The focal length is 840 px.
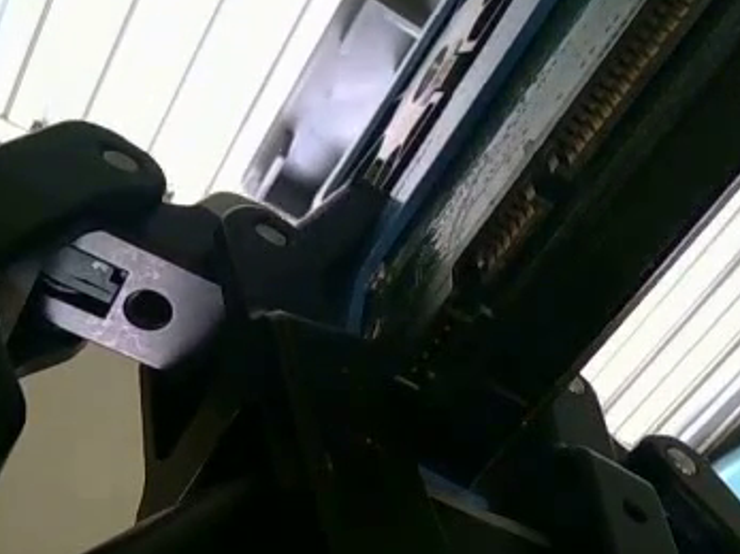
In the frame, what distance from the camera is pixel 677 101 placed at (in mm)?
90

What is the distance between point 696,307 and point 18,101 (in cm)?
42.6

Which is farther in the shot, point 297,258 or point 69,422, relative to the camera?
point 69,422

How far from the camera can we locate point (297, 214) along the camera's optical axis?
48.6 centimetres

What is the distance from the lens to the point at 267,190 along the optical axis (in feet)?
1.584

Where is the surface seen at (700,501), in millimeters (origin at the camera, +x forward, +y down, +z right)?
(108, 29, 43)

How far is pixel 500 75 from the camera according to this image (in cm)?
11.7

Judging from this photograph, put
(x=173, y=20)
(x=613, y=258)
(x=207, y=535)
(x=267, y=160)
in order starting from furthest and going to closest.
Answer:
(x=267, y=160), (x=173, y=20), (x=613, y=258), (x=207, y=535)

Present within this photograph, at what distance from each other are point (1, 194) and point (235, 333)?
0.029 m

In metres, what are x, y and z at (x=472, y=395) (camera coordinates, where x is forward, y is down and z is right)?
(0.102, 0.014, 0.013)

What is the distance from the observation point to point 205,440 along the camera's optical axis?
3.68 inches

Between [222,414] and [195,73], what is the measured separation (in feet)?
1.332

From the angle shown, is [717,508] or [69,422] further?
[69,422]

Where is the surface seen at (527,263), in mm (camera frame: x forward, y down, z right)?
(96, -2, 18)

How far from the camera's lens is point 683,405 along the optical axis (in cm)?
56.2

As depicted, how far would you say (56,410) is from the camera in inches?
61.98

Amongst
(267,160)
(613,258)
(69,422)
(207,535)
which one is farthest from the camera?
(69,422)

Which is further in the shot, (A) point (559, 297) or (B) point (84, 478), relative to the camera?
(B) point (84, 478)

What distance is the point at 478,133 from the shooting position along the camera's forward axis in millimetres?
118

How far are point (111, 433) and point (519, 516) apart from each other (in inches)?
63.02

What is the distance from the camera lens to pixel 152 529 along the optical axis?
72mm

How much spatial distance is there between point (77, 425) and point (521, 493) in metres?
1.609

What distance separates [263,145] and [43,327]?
39.6 centimetres
